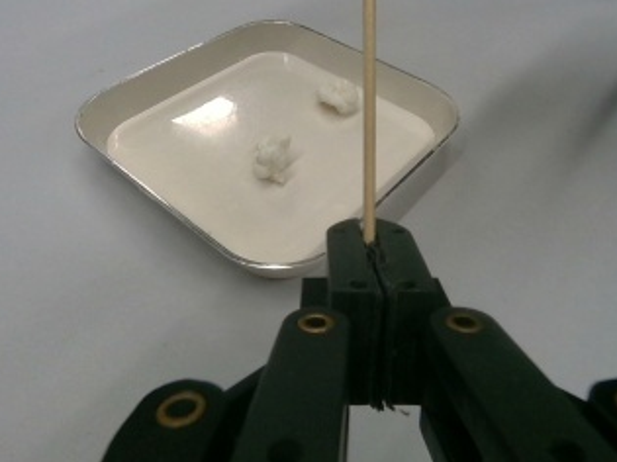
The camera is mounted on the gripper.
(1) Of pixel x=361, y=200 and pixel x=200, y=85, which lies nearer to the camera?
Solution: pixel x=361, y=200
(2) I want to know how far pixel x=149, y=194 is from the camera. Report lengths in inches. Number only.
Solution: 7.0
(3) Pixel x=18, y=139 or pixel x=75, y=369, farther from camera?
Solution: pixel x=18, y=139
